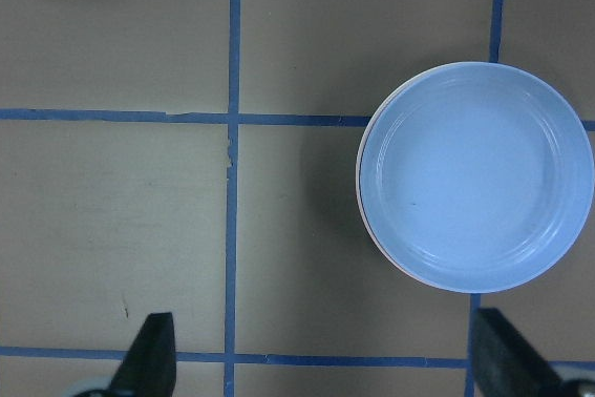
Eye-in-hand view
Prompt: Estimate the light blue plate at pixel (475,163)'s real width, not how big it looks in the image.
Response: 21cm.

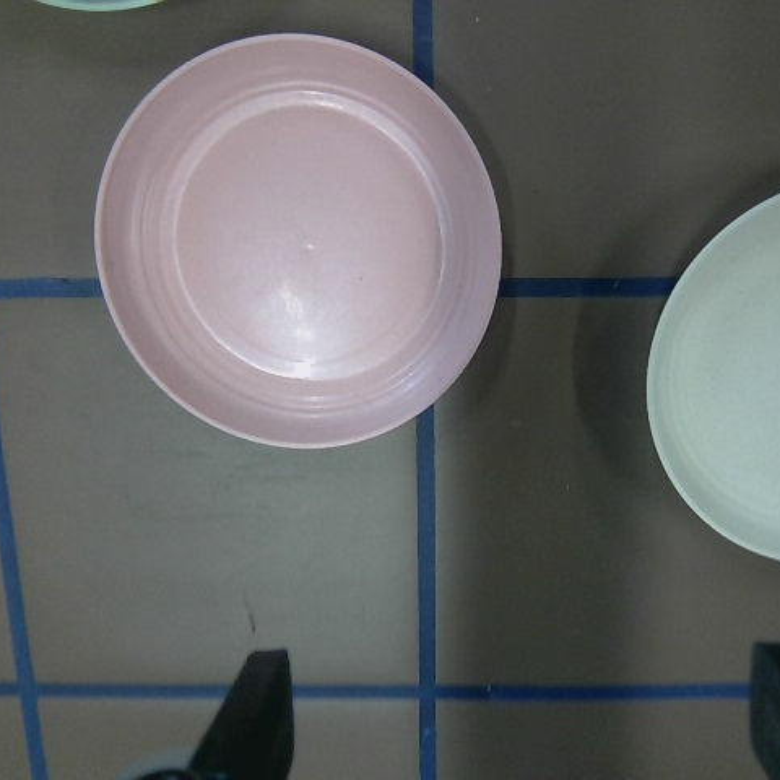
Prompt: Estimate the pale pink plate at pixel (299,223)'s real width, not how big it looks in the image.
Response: 20cm.

